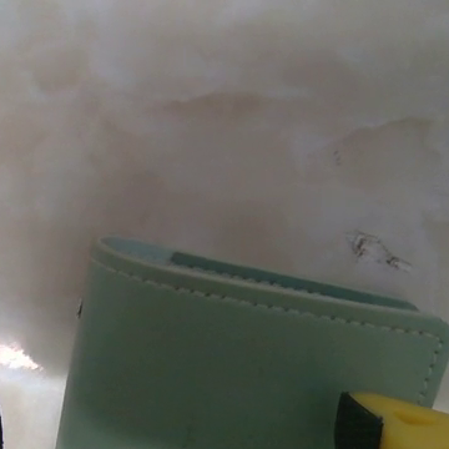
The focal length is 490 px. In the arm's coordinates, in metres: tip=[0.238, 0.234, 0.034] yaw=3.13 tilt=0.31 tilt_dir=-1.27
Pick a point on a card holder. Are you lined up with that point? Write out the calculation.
Card holder: pixel (241, 391)
Going straight down, the gripper lands at: (170, 409)
Offset right in the picture ≈ 0.014 m
Offset up in the picture ≈ 0.004 m
Picture right, in the arm's axes = (cos(yaw), sin(yaw)) = (cos(3.13), sin(3.13)) = (-1.000, 0.012)
Picture up, in the arm's axes = (-sin(yaw), cos(yaw)) = (-0.012, -1.000)
Move = offset right · picture right + offset up · picture up = 0.014 · (-1.000, 0.012) + 0.004 · (-0.012, -1.000) = (-0.014, -0.004) m
Target = tip + move = (0.238, 0.234) + (-0.014, -0.004) = (0.224, 0.230) m
Distance to move = √((-0.014)² + (-0.004)²) = 0.015 m
Lined up (within 0.02 m)? 0.015 < 0.02, so yes
